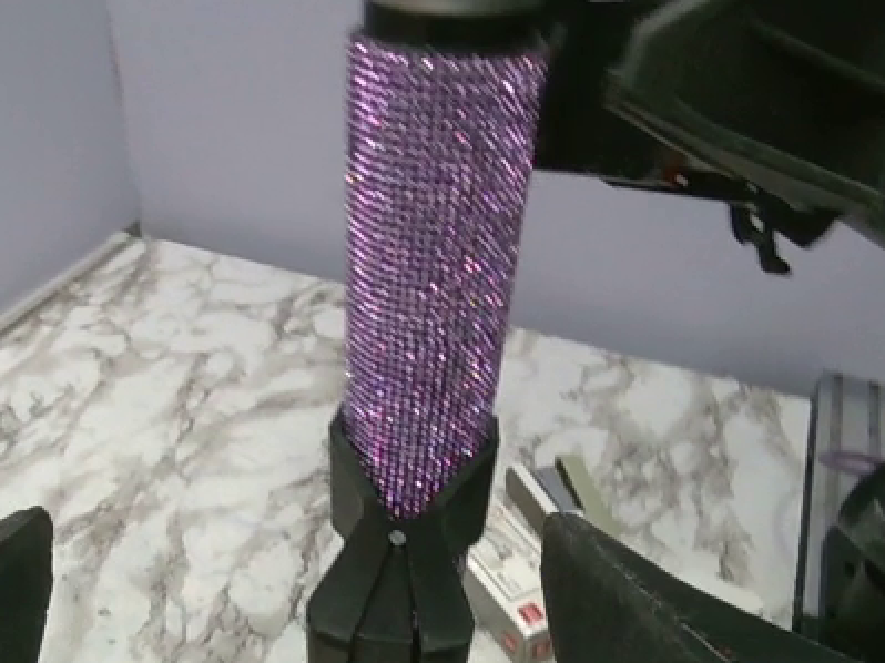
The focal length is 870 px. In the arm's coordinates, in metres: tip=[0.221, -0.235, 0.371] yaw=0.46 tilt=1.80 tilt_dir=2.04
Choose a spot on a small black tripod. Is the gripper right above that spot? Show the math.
Small black tripod: at (389, 613)
Going straight down, the gripper lands: below the image
Gap right in the image: about 0.019 m
Gap up in the image: about 0.020 m
Image right, in the arm's axes = (cos(yaw), sin(yaw)) = (cos(0.46), sin(0.46)) = (0.896, 0.444)
Image up, in the arm's axes = (-sin(yaw), cos(yaw)) = (-0.444, 0.896)
Move = gap right * image right + gap up * image up = 0.019 * (0.896, 0.444) + 0.020 * (-0.444, 0.896) = (0.008, 0.026) m
Target = tip + move = (0.221, -0.235) + (0.008, 0.026) = (0.229, -0.209) m
Distance to move = sqrt(0.008^2 + 0.026^2) = 0.027 m
Lined up (within 0.02 m)? 0.027 >= 0.02, so no
